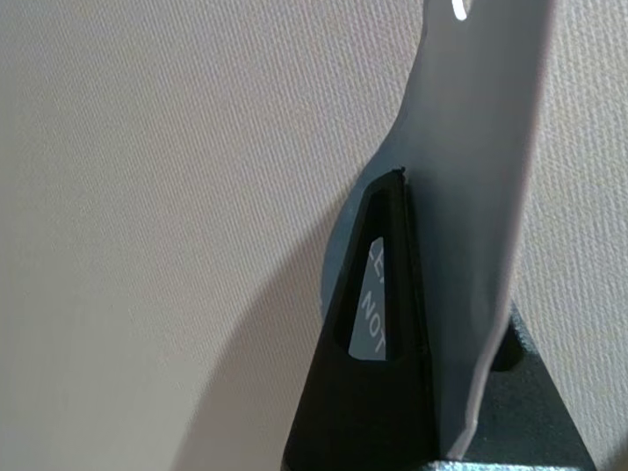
Query: What distance is point (70, 421) from the camera at?
Result: Around 236 mm.
Query: What distance is point (359, 120) from the camera at?
Result: Around 124 mm.
Query: What distance is point (10, 424) from the camera at?
Result: Around 266 mm.
Query: What distance is point (284, 362) from the camera at?
Result: Around 163 mm.
